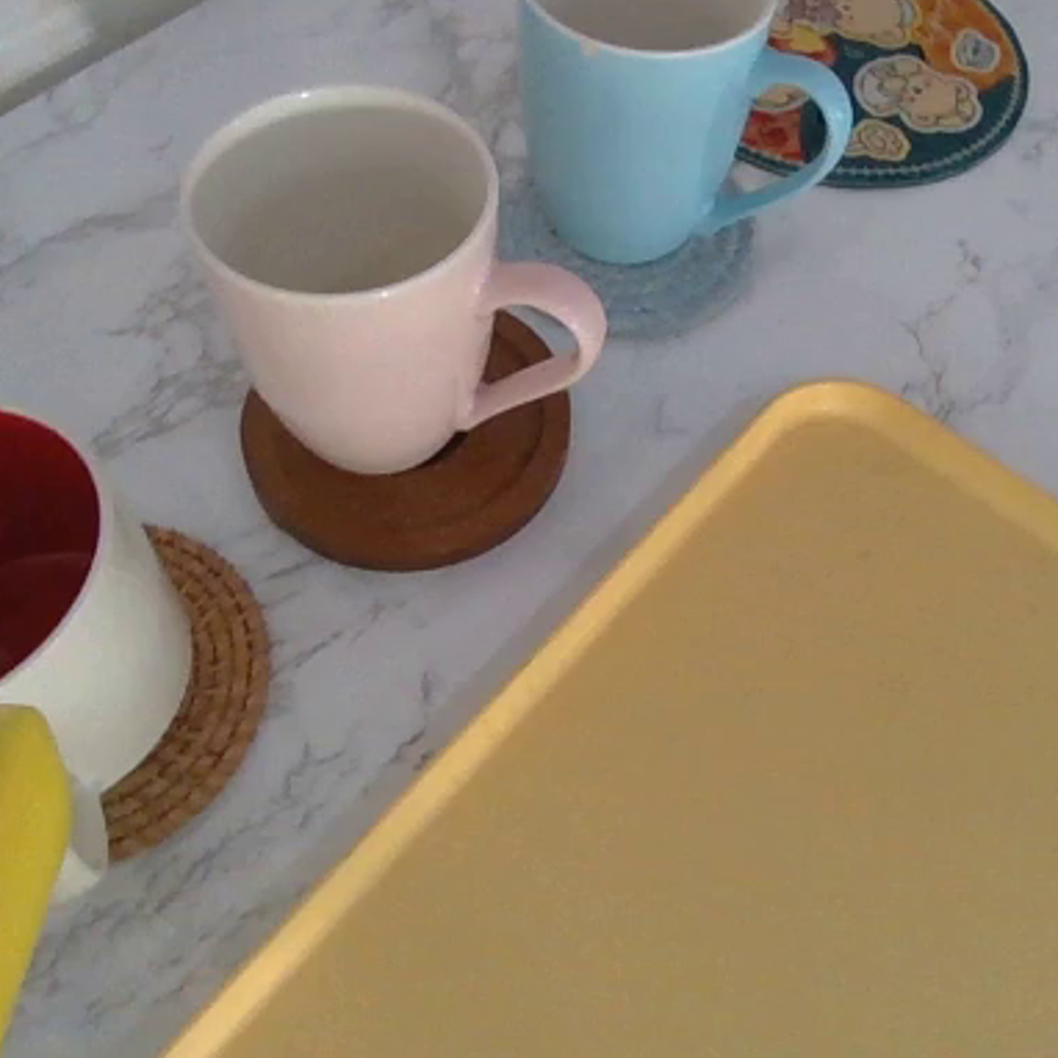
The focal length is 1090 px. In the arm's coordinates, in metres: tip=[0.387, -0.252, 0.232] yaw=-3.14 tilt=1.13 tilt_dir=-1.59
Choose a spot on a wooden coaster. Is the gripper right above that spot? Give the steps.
Wooden coaster: pixel (422, 508)
Where the gripper would land: (563, 1044)
Gap right in the image: about -0.050 m
Gap up in the image: about 0.149 m
Image right, in the arm's axes = (cos(yaw), sin(yaw)) = (cos(-3.14), sin(-3.14)) = (-1.000, -0.002)
Image up, in the arm's axes = (-sin(yaw), cos(yaw)) = (0.002, -1.000)
Move = gap right * image right + gap up * image up = -0.050 * (-1.000, -0.002) + 0.149 * (0.002, -1.000) = (0.050, -0.149) m
New position = tip + move = (0.387, -0.252) + (0.050, -0.149) = (0.437, -0.401) m
Distance to move = sqrt(0.050^2 + (-0.149)^2) = 0.157 m
Lined up (within 0.02 m)? 0.157 >= 0.02, so no
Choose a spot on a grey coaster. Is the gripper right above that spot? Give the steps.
Grey coaster: pixel (685, 286)
Where the gripper would land: (563, 1044)
Gap right in the image: about 0.037 m
Gap up in the image: about 0.251 m
Image right, in the arm's axes = (cos(yaw), sin(yaw)) = (cos(-3.14), sin(-3.14)) = (-1.000, -0.002)
Image up, in the arm's axes = (-sin(yaw), cos(yaw)) = (0.002, -1.000)
Move = gap right * image right + gap up * image up = 0.037 * (-1.000, -0.002) + 0.251 * (0.002, -1.000) = (-0.036, -0.251) m
New position = tip + move = (0.387, -0.252) + (-0.036, -0.251) = (0.351, -0.503) m
Distance to move = sqrt((-0.036)^2 + (-0.251)^2) = 0.254 m
Lined up (within 0.02 m)? 0.254 >= 0.02, so no
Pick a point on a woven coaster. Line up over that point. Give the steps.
Woven coaster: pixel (209, 674)
Where the gripper would land: (563, 1044)
Gap right in the image: about -0.107 m
Gap up in the image: about 0.092 m
Image right, in the arm's axes = (cos(yaw), sin(yaw)) = (cos(-3.14), sin(-3.14)) = (-1.000, -0.002)
Image up, in the arm's axes = (-sin(yaw), cos(yaw)) = (0.002, -1.000)
Move = gap right * image right + gap up * image up = -0.107 * (-1.000, -0.002) + 0.092 * (0.002, -1.000) = (0.107, -0.092) m
New position = tip + move = (0.387, -0.252) + (0.107, -0.092) = (0.494, -0.344) m
Distance to move = sqrt(0.107^2 + (-0.092)^2) = 0.141 m
Lined up before moving (within 0.02 m)? 0.141 >= 0.02, so no
